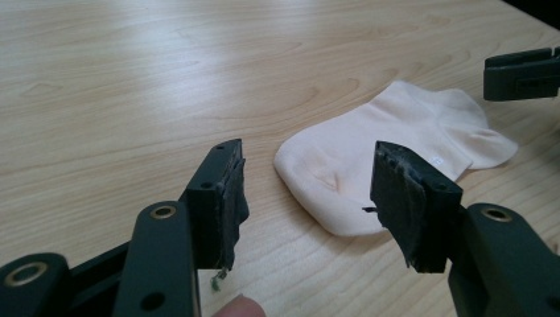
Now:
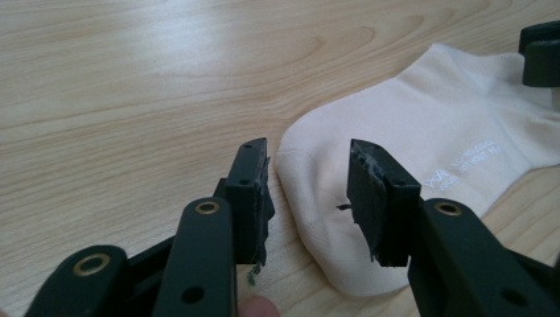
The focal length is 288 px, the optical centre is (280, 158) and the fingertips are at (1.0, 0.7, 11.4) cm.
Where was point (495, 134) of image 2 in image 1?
[442, 146]
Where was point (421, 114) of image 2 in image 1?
[389, 133]
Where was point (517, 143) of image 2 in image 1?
[459, 152]
